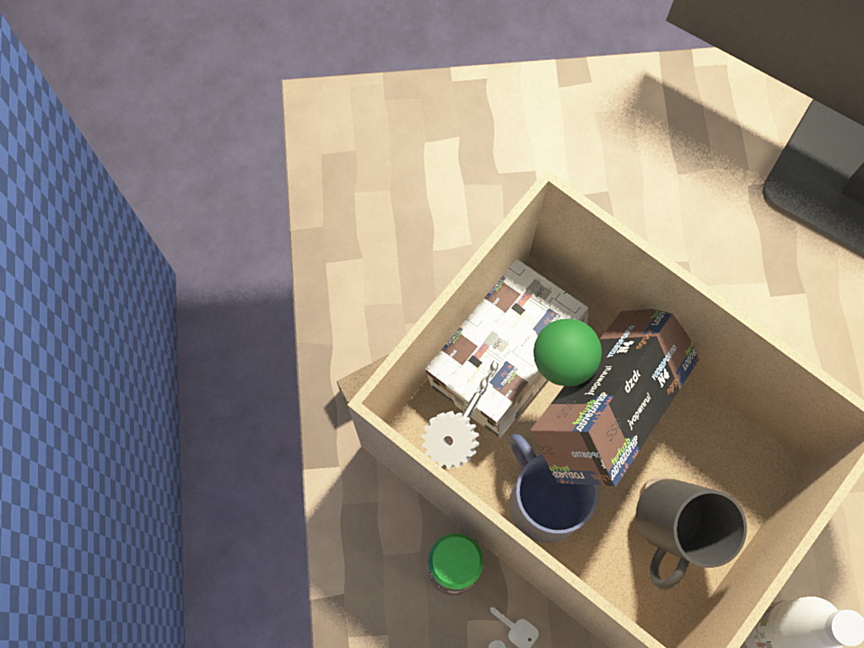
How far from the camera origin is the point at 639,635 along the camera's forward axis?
3.206 ft

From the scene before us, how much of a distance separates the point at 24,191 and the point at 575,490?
26.78 inches

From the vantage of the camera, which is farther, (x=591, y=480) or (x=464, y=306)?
(x=464, y=306)

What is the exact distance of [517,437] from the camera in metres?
1.161

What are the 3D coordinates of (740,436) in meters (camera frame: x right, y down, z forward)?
(0.339, 0.124, 1.245)

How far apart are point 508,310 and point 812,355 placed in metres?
0.356

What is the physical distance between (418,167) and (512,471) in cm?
37.5

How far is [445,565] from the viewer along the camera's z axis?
107.7 centimetres

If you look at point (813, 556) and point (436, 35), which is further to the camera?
point (436, 35)

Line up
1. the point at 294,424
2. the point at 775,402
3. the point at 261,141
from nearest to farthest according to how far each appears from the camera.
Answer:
1. the point at 775,402
2. the point at 294,424
3. the point at 261,141

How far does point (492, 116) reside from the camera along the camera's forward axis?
1354 millimetres

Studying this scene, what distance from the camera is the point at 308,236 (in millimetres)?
1311

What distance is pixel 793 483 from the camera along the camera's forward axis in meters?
1.221

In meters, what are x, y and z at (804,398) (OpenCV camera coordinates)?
(0.362, 0.073, 1.100)

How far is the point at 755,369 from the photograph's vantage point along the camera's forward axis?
112.5 cm

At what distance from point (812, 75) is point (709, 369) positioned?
332mm

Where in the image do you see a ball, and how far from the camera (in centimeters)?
(567,352), 107.7 centimeters

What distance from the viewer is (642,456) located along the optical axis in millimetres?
1239
